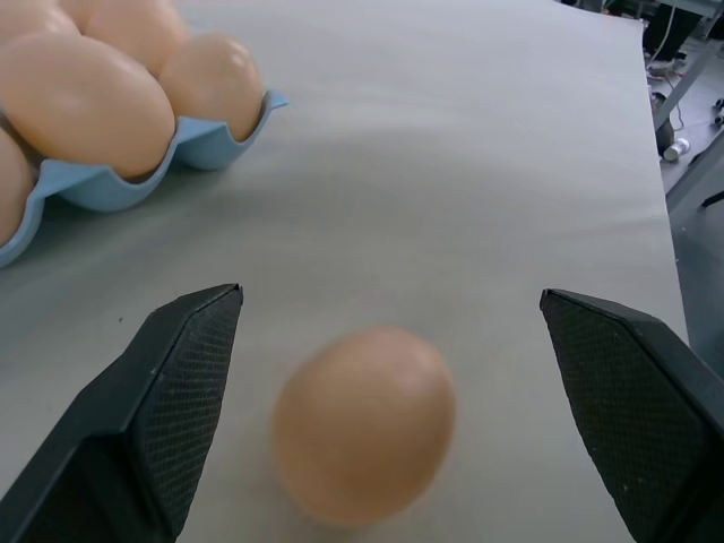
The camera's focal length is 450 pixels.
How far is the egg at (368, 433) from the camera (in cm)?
10.7
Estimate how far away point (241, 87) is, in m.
0.19
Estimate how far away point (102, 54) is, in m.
0.16
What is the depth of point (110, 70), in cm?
15.7
